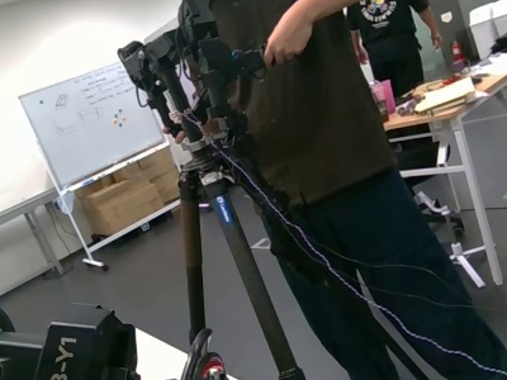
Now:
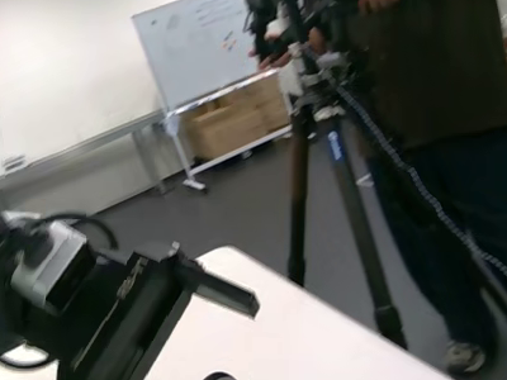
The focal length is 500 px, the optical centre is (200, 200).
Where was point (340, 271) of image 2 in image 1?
[246, 337]
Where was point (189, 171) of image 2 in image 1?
[88, 249]
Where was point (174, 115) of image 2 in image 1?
[68, 193]
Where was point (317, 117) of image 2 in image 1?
[204, 182]
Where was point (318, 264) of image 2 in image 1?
[225, 332]
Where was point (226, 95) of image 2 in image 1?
[120, 170]
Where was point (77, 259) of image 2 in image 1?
moved
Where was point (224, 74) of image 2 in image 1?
[117, 149]
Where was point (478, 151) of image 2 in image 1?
[357, 206]
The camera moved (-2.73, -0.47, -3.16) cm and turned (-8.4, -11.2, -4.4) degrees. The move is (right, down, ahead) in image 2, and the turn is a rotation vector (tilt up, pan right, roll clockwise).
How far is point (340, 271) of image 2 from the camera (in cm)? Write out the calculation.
In image 1: (246, 337)
Lens distortion: small
Without the rotation = (246, 337) rotated by (8.4, 11.2, 4.4) degrees = (337, 271)
Disparity in x = 337 - 340 = -3 px, too small to triangulate
Depth ~ 252.9 cm
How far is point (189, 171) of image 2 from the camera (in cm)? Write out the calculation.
In image 1: (88, 249)
Lens distortion: small
Without the rotation = (88, 249) rotated by (8.4, 11.2, 4.4) degrees = (187, 170)
Disparity in x = 187 - 189 = -2 px, too small to triangulate
Depth ~ 505.6 cm
